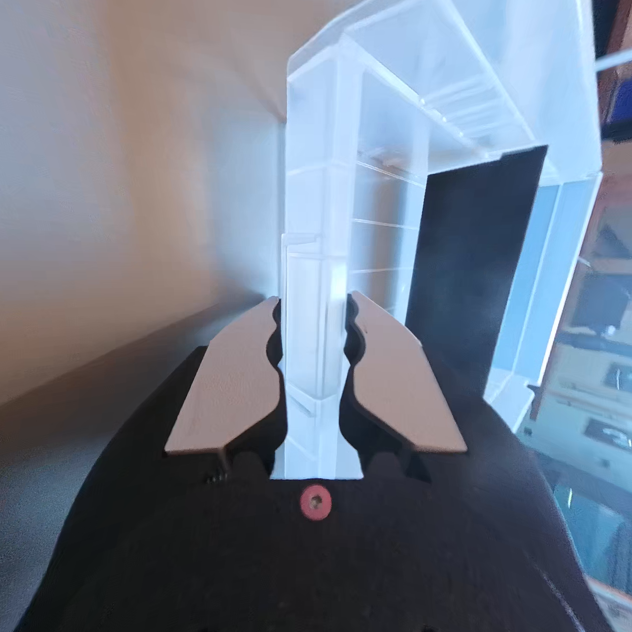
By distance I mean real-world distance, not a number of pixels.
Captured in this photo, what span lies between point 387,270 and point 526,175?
10.5cm

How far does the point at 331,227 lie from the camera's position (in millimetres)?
105

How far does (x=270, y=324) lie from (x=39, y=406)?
3.32 inches

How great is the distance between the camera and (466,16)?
0.09m

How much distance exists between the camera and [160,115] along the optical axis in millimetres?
98

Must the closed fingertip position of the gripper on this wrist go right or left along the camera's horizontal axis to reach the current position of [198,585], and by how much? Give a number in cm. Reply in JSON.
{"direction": "left", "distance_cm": 1.7}

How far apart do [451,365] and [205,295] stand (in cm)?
20.1

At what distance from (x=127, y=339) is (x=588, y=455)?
671.4 centimetres

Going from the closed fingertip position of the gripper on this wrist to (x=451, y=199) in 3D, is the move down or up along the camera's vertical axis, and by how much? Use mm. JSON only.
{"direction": "up", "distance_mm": 83}

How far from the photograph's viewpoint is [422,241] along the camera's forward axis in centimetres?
23.0

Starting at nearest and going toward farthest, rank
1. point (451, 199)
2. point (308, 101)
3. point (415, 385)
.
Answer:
point (415, 385) < point (308, 101) < point (451, 199)

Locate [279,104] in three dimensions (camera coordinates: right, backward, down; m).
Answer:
(-0.017, -0.128, -0.102)

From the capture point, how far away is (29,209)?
0.08m

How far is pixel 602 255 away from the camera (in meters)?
1.77

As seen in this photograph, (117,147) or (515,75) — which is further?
(515,75)

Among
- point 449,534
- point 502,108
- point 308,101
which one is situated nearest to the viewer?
point 449,534

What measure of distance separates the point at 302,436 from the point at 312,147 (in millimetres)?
134

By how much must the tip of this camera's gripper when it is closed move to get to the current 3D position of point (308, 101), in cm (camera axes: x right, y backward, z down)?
(-0.2, 4.0, -7.6)

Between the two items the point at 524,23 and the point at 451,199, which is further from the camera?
the point at 451,199

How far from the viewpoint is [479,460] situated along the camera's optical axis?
60 mm

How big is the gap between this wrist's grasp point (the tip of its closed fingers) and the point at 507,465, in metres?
0.10

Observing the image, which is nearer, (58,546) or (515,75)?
(58,546)

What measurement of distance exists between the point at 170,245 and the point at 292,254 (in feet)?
0.17

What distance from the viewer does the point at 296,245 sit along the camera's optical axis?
0.12 metres

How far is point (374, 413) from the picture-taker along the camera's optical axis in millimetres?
70

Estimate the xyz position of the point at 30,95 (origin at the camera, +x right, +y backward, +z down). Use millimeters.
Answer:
(-82, -76, -64)

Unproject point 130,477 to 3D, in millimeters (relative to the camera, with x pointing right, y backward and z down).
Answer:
(-40, -57, 35)
